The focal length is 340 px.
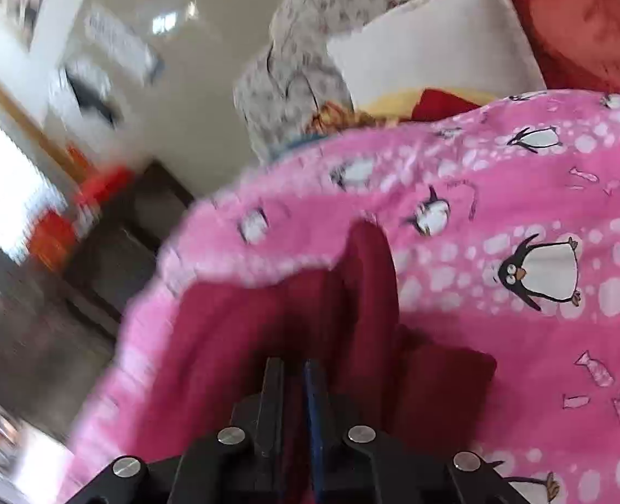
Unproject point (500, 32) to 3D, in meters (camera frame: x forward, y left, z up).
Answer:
(0.415, -0.323, 0.375)

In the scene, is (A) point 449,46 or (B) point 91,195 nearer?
(A) point 449,46

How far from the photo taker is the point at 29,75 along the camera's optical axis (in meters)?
1.419

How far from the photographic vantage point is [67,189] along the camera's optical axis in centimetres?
199.2

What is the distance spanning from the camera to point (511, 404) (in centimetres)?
11.8

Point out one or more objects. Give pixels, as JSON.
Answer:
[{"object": "dark cabinet", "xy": [120, 234]}, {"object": "blanket", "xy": [613, 278]}, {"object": "garment", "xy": [230, 333]}]

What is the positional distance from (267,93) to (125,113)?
1127 mm

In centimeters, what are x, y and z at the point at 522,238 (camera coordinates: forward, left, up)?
(17.7, -12.9, 1.1)

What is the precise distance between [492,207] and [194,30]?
1.252 m

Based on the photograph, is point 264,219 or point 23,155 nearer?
point 264,219

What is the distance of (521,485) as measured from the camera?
82 millimetres

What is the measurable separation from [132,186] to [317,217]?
1606 mm

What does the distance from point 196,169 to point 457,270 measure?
1.671 meters

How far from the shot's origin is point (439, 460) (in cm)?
6.7

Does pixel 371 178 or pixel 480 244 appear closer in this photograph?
pixel 480 244

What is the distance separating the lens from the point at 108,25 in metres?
1.072

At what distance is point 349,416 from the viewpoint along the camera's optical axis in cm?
8.3

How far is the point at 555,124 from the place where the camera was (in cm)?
22.3
